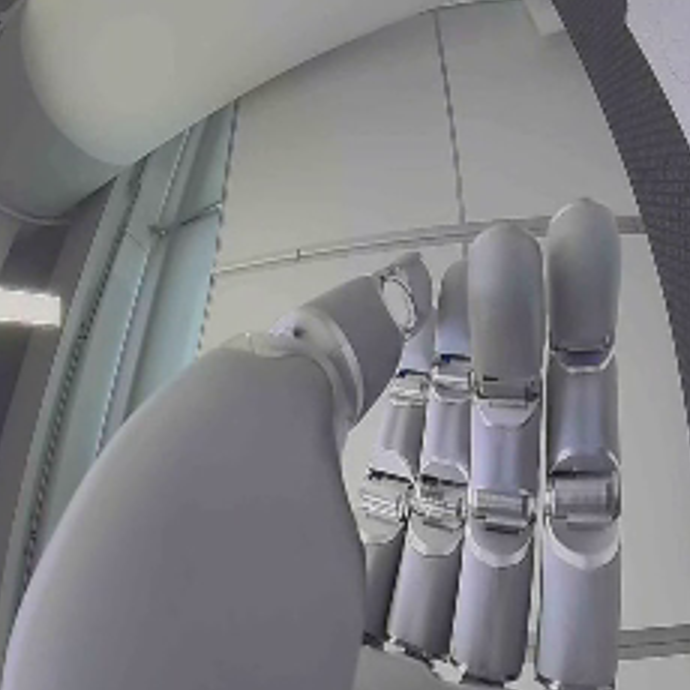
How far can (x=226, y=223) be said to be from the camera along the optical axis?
1.440 metres

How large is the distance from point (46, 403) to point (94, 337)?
35.3 cm

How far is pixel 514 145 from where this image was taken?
115.6 centimetres

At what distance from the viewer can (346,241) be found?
123.0 centimetres

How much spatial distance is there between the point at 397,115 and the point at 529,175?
48.3 centimetres

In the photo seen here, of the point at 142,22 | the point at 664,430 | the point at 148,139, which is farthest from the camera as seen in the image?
the point at 148,139

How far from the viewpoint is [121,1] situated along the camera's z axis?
3.388 ft

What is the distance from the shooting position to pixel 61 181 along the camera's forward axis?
1459 millimetres

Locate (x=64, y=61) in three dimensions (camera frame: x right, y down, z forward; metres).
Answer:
(-0.946, -0.833, 1.111)

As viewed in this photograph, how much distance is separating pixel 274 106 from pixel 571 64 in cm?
113.2

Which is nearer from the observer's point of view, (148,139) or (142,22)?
(142,22)

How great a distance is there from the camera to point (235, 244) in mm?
1394

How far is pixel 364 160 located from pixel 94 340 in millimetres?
1264

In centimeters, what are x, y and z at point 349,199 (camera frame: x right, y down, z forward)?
(1.7, -37.2, 128.3)

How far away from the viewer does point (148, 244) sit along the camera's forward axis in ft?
6.415

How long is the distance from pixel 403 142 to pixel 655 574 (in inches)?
46.88

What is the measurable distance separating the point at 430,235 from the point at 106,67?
46.58 inches

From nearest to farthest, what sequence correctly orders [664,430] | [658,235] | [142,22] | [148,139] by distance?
1. [658,235]
2. [664,430]
3. [142,22]
4. [148,139]

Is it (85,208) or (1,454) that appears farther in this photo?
(85,208)

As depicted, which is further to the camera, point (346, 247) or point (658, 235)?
point (346, 247)

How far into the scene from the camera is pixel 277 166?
145.6 cm

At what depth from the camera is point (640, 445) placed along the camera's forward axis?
78.7 cm

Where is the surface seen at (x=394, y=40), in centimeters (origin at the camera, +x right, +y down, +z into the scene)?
(21.2, -98.4, 150.2)
